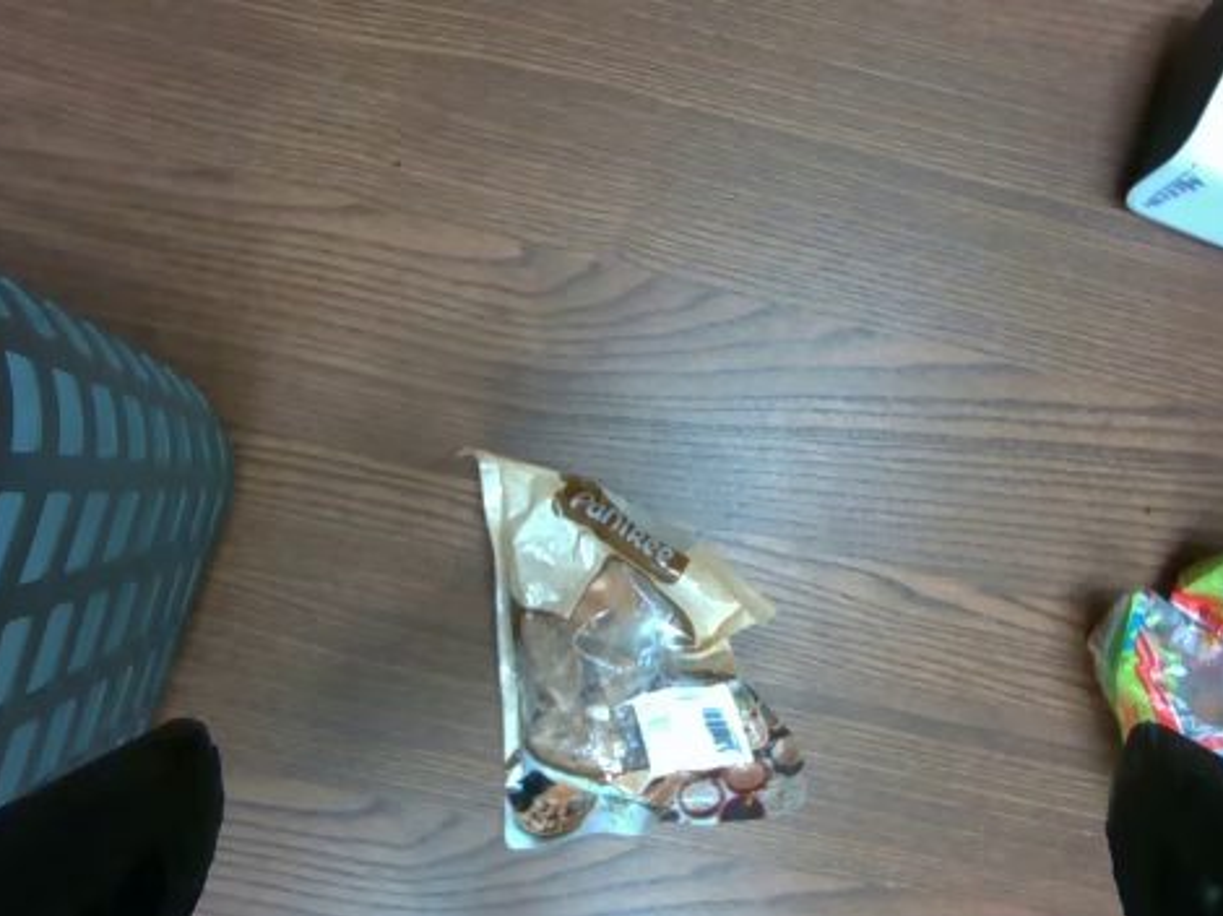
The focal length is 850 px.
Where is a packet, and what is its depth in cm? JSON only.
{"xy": [646, 742], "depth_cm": 39.2}
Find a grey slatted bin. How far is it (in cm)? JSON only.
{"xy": [22, 451], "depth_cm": 21.0}
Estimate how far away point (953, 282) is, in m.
0.448
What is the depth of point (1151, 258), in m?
0.459
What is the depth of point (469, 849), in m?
0.420
